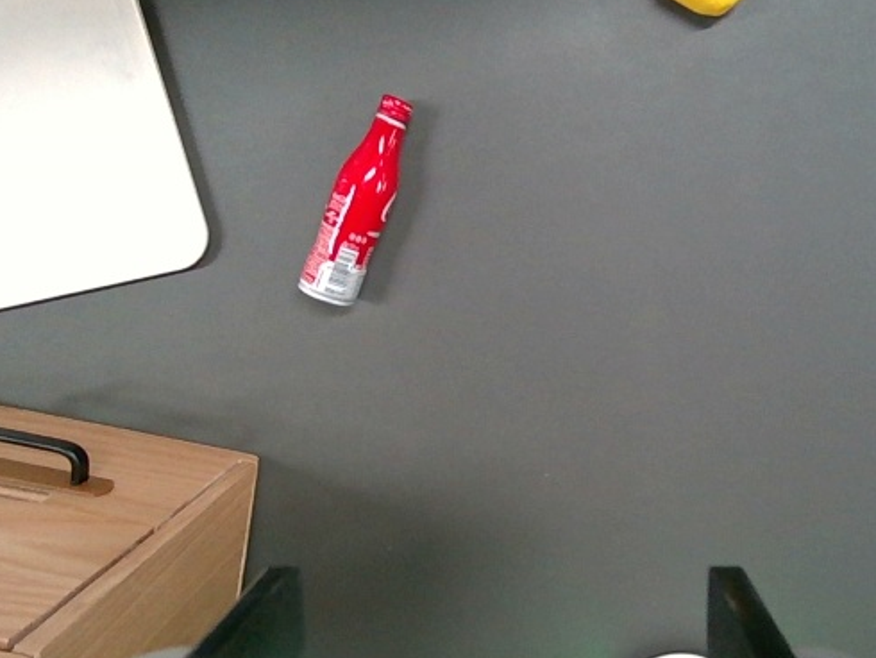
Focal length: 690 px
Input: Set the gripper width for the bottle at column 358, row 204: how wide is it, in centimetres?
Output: about 5.0 centimetres
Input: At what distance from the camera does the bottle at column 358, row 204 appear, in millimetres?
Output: about 599 millimetres
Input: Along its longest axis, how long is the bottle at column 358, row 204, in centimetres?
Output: about 19.1 centimetres
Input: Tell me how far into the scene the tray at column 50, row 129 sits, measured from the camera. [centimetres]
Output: about 61.3 centimetres
